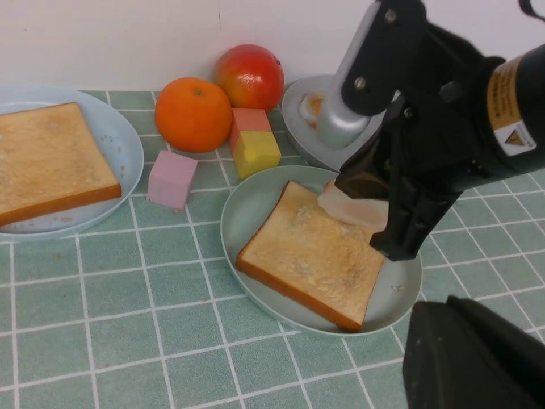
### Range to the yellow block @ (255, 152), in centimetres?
Depth: 48.7 centimetres.

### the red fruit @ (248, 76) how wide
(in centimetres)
Around 7.6 centimetres, I'd say.

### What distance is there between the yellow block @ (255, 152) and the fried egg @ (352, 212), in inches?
Best guess: 4.5 inches.

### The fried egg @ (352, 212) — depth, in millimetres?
That's 430 millimetres.

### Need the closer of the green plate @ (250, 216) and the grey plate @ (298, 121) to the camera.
the green plate

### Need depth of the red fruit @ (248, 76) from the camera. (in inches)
Roughly 20.5 inches from the viewpoint.

